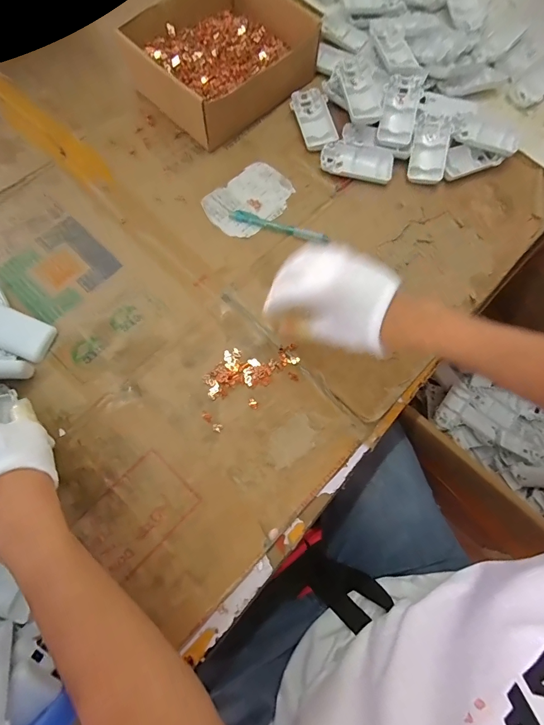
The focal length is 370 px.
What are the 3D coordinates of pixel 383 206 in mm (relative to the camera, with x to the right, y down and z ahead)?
(149, -208, 510)

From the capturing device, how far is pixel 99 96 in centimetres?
53.7

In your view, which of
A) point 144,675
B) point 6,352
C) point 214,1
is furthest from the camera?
point 214,1

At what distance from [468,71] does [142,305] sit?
57.5 centimetres

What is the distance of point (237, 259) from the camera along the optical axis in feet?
1.526

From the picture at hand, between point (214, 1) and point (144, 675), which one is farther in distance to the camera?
point (214, 1)

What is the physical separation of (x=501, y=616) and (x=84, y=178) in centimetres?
61.6

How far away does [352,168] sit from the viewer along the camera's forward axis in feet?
1.712

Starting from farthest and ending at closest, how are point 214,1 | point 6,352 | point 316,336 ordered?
point 214,1
point 6,352
point 316,336

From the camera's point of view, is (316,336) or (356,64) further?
(356,64)

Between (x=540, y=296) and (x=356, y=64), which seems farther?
(x=540, y=296)

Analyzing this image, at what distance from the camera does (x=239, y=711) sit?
0.418 m

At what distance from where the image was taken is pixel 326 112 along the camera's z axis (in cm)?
52.8

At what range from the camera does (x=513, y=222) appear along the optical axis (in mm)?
516

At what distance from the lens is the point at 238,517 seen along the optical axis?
37.9cm

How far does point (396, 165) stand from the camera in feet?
1.689

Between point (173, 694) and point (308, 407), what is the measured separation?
0.883ft

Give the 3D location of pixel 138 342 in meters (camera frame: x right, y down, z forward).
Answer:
(-0.152, -0.022, 0.423)

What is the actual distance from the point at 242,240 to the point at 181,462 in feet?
0.913

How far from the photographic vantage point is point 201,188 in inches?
19.59

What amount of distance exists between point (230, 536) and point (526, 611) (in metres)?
0.248

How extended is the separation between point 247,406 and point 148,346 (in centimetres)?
13.2

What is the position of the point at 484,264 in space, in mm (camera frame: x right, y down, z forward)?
(274, -125, 492)
